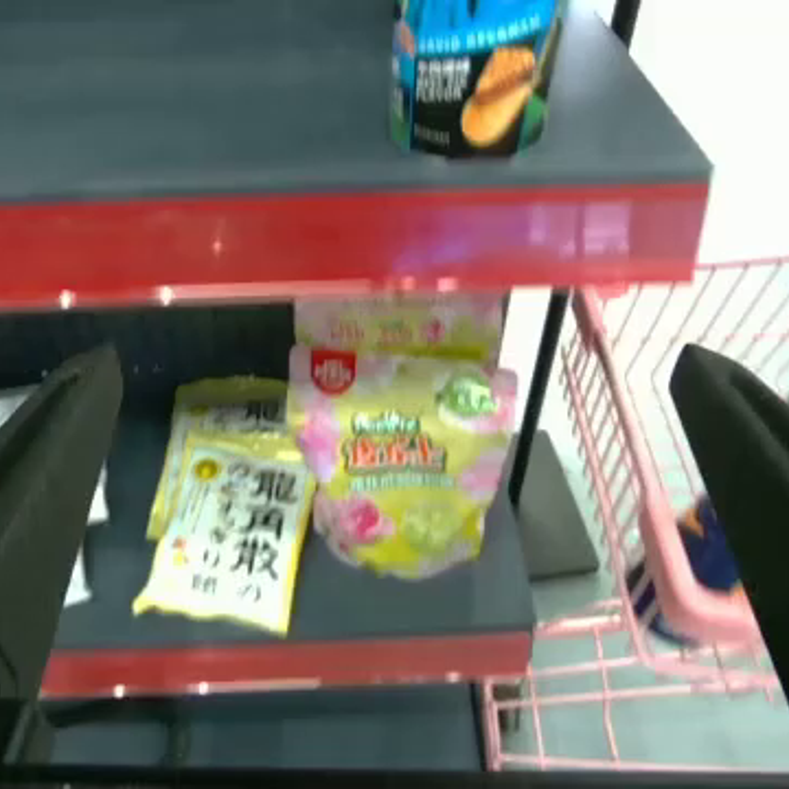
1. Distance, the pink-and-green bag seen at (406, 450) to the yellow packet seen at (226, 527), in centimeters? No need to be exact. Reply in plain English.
distance from the pink-and-green bag seen at (406, 450) to the yellow packet seen at (226, 527) is roughly 19 cm
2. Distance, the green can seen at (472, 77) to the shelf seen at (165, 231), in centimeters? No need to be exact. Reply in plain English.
distance from the green can seen at (472, 77) to the shelf seen at (165, 231) is roughly 13 cm
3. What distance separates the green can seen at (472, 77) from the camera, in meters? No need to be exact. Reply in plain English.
In this image, the depth of the green can seen at (472, 77) is roughly 0.26 m.
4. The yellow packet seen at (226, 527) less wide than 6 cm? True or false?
false
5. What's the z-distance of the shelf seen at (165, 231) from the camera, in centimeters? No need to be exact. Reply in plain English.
From where the picture was taken, the shelf seen at (165, 231) is about 28 cm away.
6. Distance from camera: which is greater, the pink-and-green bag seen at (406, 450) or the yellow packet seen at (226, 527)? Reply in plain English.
Between the pink-and-green bag seen at (406, 450) and the yellow packet seen at (226, 527), the one lying at greater depth is the yellow packet.
